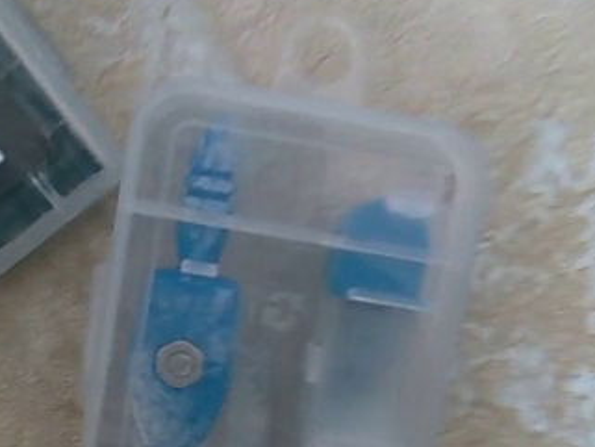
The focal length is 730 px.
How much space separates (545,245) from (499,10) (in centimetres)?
3.2

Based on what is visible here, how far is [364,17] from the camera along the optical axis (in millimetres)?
98

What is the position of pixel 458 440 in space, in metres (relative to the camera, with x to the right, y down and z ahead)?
(0.023, 0.031, 0.104)

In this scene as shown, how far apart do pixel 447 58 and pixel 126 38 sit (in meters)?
0.042

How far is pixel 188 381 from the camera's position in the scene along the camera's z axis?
0.088m

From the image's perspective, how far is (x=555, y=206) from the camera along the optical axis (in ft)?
0.340

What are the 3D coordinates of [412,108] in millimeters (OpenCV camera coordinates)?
(15, -15, 100)

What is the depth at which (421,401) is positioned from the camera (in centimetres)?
9.8

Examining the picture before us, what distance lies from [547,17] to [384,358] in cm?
5.0

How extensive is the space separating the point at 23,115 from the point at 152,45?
0.020 metres

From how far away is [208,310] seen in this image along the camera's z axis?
0.089 m

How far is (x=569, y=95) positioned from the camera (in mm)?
103

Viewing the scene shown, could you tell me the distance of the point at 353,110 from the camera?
0.323 ft

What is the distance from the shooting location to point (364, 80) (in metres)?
0.099

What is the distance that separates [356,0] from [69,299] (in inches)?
2.14

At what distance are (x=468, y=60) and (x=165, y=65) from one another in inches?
1.57

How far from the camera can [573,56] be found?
0.103 metres

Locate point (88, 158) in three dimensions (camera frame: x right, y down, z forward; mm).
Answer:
(-26, -8, 87)
